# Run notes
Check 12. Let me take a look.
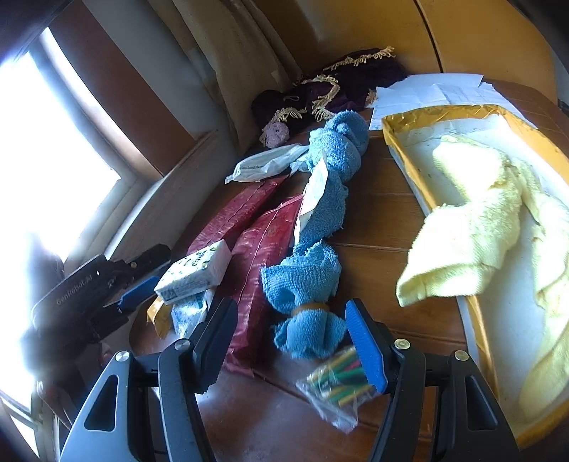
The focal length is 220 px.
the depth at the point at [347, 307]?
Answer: 11.5 cm
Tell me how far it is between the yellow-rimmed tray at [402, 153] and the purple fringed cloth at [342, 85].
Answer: 31.3 cm
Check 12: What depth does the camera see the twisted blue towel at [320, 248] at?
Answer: 16.2 cm
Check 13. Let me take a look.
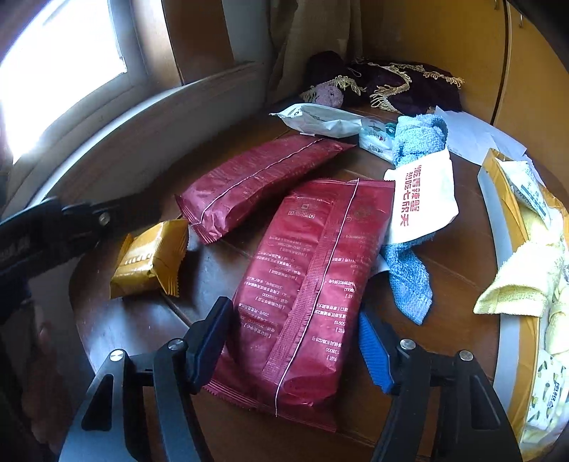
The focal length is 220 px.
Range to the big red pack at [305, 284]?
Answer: 11.4 cm
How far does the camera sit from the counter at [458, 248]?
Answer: 13.9 cm
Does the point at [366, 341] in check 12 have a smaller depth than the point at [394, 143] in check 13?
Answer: yes
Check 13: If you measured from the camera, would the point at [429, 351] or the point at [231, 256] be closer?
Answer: the point at [429, 351]
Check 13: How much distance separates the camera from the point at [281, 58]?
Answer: 28.7 cm
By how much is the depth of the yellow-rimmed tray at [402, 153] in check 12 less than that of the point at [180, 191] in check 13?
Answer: 6.5 cm
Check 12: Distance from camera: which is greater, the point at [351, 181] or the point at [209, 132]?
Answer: the point at [209, 132]
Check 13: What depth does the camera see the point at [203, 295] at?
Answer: 14.0 cm
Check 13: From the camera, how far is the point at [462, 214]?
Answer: 15.9 cm
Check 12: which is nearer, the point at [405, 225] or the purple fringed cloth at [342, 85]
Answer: the point at [405, 225]
